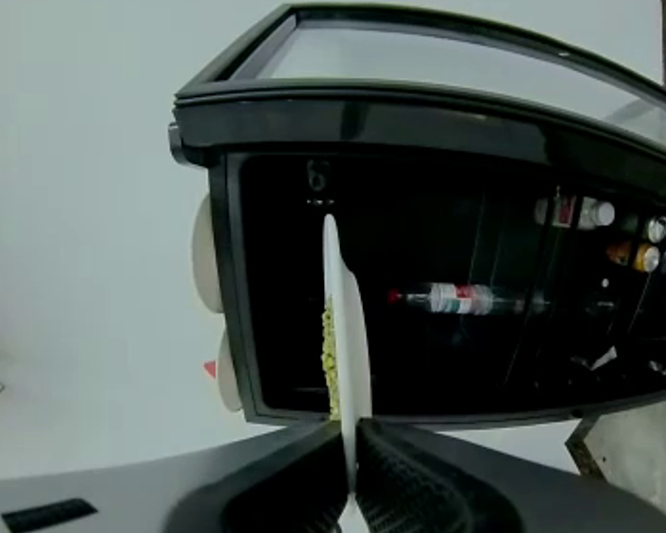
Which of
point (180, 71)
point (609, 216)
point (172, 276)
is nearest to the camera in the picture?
point (609, 216)

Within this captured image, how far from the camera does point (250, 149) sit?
10.01 inches

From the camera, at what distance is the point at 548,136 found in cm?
17.9

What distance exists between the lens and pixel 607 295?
52.6 cm

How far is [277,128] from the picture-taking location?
203mm

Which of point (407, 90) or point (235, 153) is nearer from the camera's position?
point (407, 90)

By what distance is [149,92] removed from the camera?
0.536 meters

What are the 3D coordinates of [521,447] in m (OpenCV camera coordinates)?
(0.615, 0.597, 0.737)

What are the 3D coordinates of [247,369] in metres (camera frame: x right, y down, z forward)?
(-0.106, 0.125, 0.335)

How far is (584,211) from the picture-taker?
0.378 meters

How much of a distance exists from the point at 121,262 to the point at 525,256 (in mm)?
990

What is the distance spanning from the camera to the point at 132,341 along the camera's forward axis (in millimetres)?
765

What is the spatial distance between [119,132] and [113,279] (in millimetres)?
388

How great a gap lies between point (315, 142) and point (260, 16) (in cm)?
48.8

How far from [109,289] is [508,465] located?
3.115 ft

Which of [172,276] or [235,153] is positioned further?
[172,276]

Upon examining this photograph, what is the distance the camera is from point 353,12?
1.233ft
